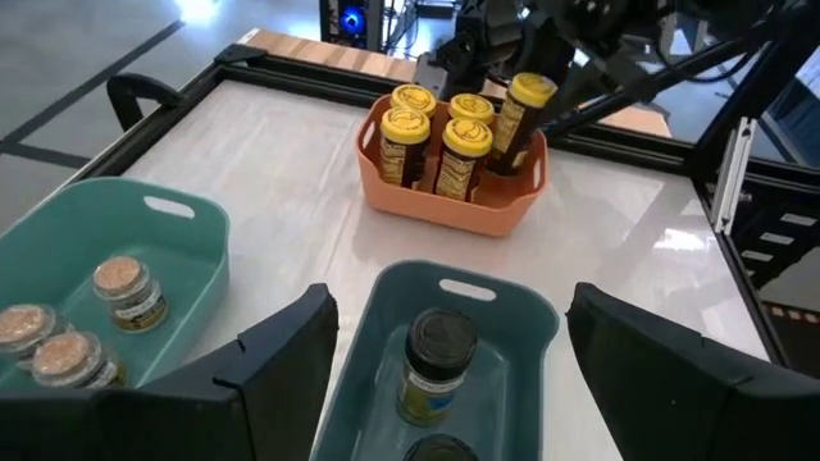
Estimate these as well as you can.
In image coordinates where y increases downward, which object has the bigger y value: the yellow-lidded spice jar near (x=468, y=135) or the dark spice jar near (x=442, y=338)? The dark spice jar
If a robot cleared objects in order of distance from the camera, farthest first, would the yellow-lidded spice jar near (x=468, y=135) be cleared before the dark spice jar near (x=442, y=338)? Yes
